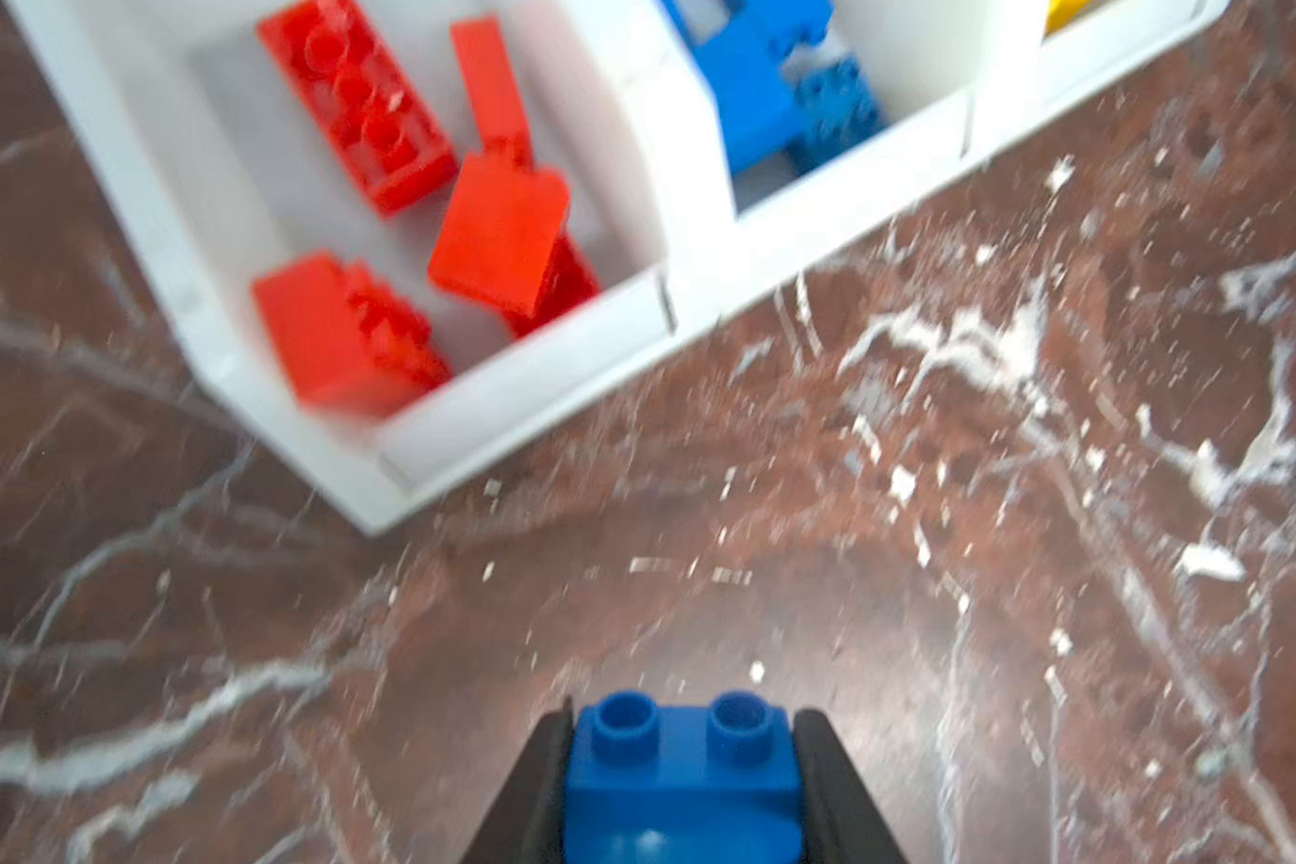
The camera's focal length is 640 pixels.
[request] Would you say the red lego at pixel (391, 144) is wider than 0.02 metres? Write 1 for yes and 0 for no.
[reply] 1
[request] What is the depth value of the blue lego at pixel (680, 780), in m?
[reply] I'd estimate 0.085 metres.
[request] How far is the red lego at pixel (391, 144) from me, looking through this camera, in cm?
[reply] It's about 21.0 centimetres away.
